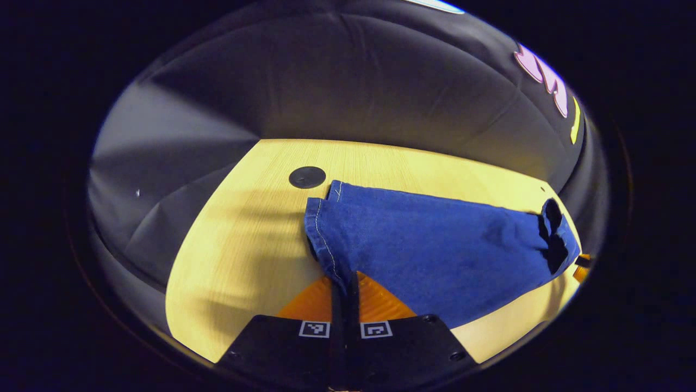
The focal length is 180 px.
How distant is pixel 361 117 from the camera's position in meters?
0.27

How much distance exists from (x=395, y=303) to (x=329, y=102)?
29.8 cm

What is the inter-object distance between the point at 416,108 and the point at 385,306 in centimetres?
30.1

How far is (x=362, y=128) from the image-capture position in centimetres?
29.2

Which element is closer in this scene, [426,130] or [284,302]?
[284,302]

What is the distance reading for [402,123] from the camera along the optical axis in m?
0.27

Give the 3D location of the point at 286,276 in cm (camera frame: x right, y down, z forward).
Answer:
(-5.9, 8.6, 14.8)

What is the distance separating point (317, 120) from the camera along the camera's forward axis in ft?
0.91

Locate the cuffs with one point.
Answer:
[326,228]

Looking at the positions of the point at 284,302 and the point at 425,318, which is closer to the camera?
the point at 425,318

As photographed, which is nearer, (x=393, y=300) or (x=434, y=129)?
(x=393, y=300)

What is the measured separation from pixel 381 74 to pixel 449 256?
0.28 metres

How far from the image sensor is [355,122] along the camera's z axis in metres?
0.28

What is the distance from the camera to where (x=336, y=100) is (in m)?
0.24

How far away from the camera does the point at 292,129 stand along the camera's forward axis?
0.29 m

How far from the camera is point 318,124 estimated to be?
285 mm

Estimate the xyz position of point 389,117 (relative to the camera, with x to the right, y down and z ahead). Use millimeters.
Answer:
(73, -160, 265)

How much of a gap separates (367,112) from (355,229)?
0.715 ft
